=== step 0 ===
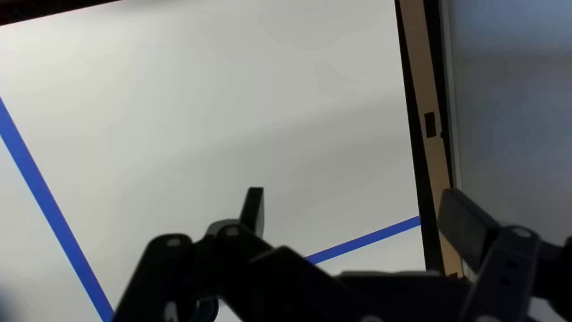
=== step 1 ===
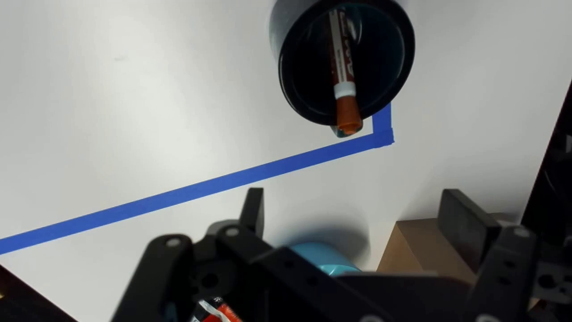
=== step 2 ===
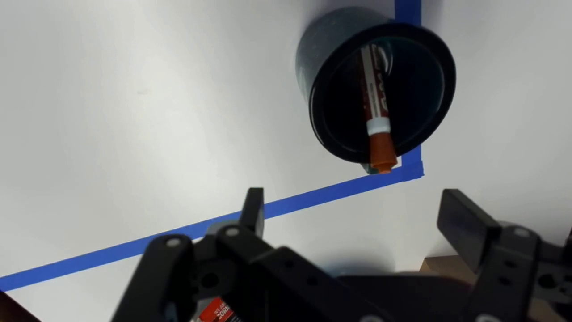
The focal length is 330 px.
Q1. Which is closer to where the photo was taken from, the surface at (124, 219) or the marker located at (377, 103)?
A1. marker located at (377, 103)

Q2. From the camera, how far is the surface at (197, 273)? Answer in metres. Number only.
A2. 0.111

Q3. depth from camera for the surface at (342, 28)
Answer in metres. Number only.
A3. 0.222

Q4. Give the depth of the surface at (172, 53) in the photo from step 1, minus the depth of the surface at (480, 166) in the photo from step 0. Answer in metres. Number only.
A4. -0.366

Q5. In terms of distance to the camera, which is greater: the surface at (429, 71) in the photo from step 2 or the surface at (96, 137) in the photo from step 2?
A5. surface at (96, 137) in the photo from step 2

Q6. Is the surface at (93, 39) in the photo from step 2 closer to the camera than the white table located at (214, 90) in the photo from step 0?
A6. yes

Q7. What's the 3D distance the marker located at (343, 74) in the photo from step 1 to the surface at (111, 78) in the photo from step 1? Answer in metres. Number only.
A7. 0.216

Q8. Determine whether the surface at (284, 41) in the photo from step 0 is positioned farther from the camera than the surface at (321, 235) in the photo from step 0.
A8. no

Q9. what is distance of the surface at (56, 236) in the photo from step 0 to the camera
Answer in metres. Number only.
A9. 0.524

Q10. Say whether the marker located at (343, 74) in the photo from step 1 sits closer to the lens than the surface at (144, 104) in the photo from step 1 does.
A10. yes

